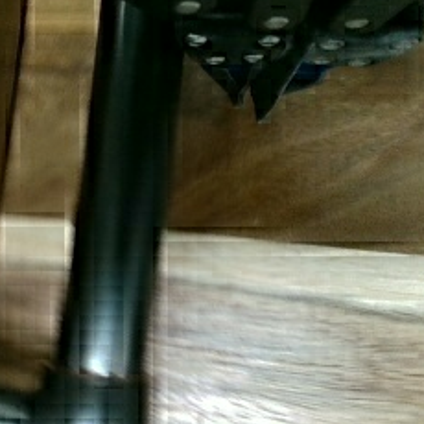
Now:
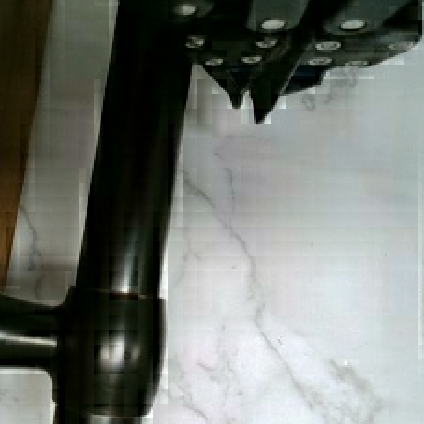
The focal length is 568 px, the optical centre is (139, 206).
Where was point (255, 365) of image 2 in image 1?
out of view
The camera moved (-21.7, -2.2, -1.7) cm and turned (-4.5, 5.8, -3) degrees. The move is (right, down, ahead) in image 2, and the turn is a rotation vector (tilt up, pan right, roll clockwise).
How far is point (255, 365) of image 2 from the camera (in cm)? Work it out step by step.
In image 1: out of view, so can't triangulate
Estimated depth ≈ 21.5 cm
